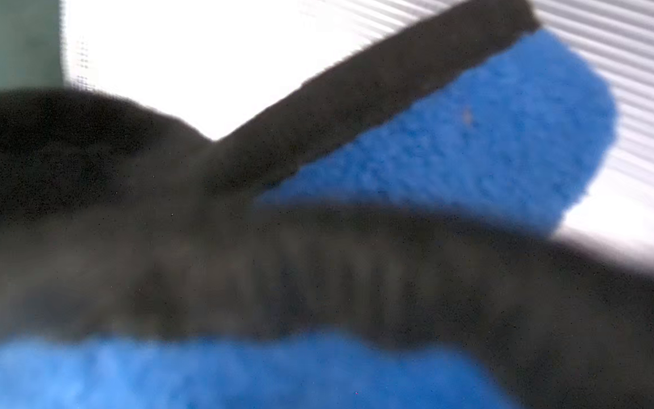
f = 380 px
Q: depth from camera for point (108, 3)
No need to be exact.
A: about 18 cm
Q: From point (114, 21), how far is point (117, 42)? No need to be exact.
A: about 1 cm
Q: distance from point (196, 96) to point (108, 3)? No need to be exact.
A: about 7 cm
